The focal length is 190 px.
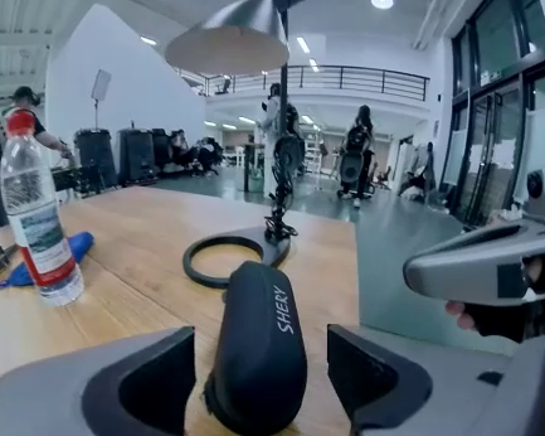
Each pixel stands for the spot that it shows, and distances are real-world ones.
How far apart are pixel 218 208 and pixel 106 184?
3082mm

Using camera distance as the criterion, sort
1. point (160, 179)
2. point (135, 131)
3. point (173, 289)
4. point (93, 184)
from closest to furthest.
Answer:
point (173, 289) < point (93, 184) < point (135, 131) < point (160, 179)

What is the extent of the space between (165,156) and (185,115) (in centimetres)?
141.0

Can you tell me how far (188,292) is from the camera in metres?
0.217

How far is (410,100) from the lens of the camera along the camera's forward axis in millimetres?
4216

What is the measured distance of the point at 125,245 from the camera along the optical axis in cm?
30.6

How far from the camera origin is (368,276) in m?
1.258

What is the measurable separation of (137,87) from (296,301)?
456.6 centimetres

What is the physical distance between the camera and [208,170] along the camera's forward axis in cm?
440.0

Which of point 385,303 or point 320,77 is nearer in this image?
point 385,303

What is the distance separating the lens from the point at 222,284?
23.1cm

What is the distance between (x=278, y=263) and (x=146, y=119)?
14.549 ft

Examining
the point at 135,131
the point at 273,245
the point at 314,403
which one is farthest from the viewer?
the point at 135,131

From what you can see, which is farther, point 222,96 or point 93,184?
point 222,96

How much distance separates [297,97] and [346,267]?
6039mm

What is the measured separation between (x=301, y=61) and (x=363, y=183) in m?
4.388

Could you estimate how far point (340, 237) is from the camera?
1.408ft

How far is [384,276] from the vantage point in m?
1.258

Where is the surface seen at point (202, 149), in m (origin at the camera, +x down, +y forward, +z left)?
(-1.654, 4.254, 1.651)

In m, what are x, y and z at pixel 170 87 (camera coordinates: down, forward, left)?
(-3.072, 3.648, 2.296)

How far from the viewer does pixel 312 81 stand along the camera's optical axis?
4.888 metres

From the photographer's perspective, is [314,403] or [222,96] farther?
[222,96]

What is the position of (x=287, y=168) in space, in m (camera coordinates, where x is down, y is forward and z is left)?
(-0.087, 0.328, -0.026)
